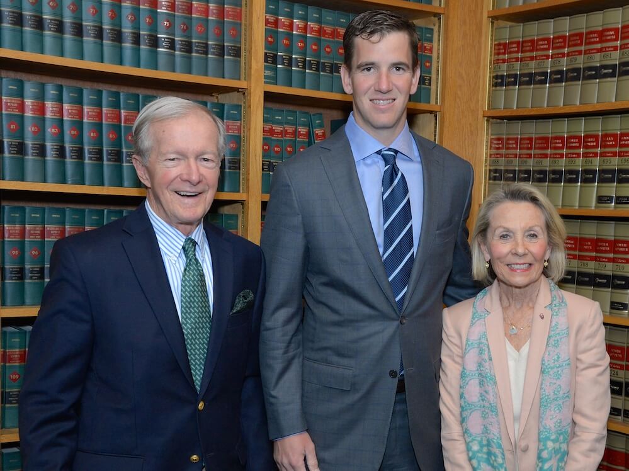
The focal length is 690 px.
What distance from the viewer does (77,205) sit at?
2816 millimetres

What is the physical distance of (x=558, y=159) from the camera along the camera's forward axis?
2967 mm

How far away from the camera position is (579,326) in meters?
1.96

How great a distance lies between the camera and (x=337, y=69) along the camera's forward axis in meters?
3.01

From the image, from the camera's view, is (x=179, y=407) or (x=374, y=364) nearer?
(x=179, y=407)

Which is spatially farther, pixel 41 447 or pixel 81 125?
pixel 81 125

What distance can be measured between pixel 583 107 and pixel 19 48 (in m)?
2.17

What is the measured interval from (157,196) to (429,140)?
0.92 m

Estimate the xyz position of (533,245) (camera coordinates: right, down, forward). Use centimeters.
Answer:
(63, 3, 199)

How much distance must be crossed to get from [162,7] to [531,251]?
164cm

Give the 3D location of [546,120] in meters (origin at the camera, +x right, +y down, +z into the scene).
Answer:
(1.01, -0.50, 3.00)

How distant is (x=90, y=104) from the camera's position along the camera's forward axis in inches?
99.6

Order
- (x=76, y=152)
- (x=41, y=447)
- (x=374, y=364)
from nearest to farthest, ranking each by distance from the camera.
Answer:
(x=41, y=447) < (x=374, y=364) < (x=76, y=152)

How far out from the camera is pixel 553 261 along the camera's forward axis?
82.9 inches

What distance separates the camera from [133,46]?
258cm

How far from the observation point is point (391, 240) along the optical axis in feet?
6.48

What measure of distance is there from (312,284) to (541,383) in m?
0.70

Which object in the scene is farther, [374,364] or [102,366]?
[374,364]

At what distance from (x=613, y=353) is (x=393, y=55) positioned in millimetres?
1652

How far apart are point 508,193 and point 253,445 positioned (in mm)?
1045

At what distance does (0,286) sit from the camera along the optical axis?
2.42 meters

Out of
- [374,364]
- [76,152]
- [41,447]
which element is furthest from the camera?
[76,152]

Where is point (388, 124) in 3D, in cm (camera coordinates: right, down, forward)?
(21, -32, 200)
